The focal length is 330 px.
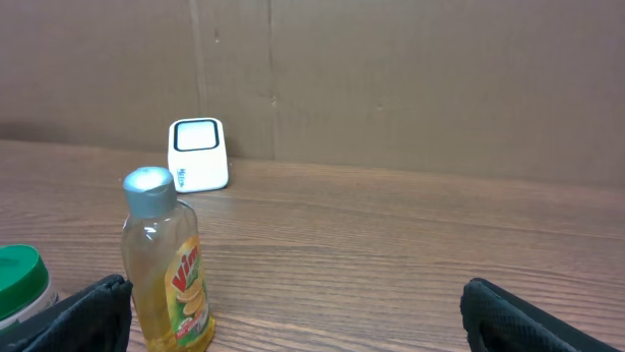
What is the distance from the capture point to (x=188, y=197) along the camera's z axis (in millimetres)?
515

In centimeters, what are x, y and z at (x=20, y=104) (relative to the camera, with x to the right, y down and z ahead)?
(-65.2, -16.0, 71.3)

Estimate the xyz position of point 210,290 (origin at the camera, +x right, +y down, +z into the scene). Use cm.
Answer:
(-10.6, 11.9, 34.1)

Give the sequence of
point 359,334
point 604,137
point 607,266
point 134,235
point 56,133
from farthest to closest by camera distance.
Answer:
point 56,133 → point 604,137 → point 607,266 → point 359,334 → point 134,235

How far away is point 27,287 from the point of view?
8.42 inches

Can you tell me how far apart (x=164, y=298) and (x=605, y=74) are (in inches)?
26.01

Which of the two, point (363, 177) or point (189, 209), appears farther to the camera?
point (363, 177)

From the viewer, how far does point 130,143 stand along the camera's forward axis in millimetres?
706

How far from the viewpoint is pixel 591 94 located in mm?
519

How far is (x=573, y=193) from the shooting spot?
55.0cm

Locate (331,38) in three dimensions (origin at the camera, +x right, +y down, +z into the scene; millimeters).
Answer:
(32, -229, 546)

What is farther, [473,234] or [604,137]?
[604,137]

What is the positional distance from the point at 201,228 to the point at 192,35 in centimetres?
35.8

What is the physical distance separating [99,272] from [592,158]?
75.1 cm

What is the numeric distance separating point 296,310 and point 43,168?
58.5 centimetres

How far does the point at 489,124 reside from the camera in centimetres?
56.5

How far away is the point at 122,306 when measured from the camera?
3.49 inches

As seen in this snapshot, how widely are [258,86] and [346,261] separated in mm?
367

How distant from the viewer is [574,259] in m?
0.40

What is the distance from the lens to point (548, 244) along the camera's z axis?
42.5 centimetres

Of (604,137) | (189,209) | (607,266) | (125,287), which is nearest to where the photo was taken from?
(125,287)

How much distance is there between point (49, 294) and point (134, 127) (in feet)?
1.72

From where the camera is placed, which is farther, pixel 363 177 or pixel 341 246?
pixel 363 177
